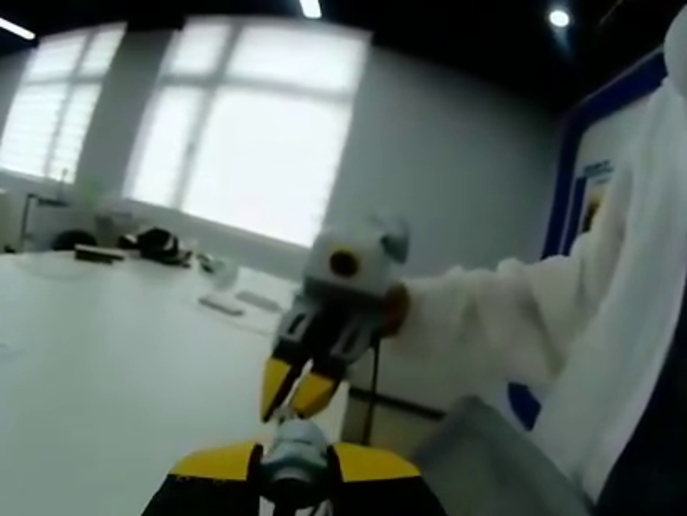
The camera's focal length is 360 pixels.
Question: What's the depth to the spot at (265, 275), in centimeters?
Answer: approximately 191.2 centimeters

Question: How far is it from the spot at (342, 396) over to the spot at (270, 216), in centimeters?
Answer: approximately 186.4 centimeters

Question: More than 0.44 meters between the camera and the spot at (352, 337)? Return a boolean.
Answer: false

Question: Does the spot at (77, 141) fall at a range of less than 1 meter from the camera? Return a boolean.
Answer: false

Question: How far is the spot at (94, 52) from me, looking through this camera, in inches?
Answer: approximately 93.4 inches

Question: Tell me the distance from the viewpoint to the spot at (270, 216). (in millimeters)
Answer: approximately 2427 millimeters

